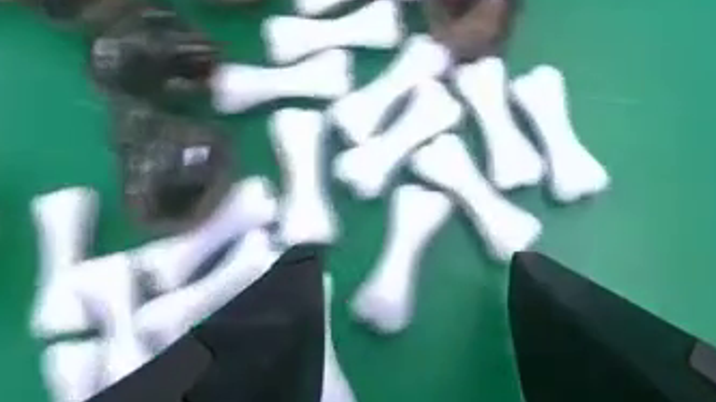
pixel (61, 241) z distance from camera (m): 0.120
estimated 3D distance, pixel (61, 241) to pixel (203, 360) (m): 0.063
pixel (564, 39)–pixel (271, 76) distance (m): 0.057
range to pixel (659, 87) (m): 0.132
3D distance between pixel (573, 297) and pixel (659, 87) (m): 0.064
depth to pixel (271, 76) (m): 0.128
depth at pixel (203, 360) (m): 0.069
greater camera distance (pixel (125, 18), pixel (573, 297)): pixel (125, 18)
